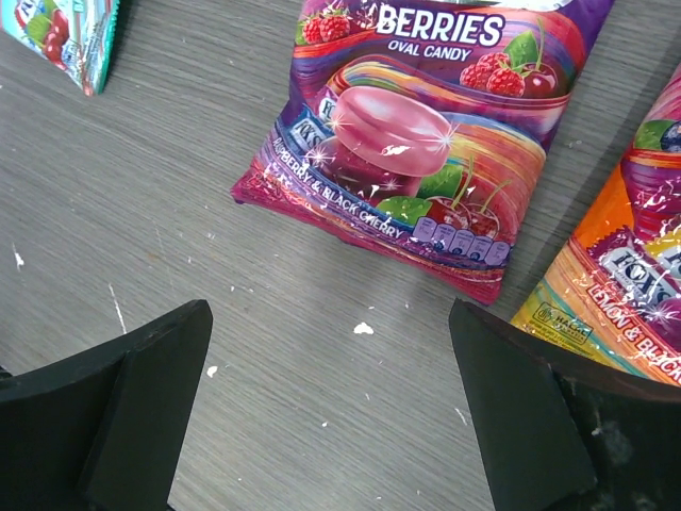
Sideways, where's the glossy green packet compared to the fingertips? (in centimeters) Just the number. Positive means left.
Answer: +15.6
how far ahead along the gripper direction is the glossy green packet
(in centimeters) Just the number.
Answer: 18.1
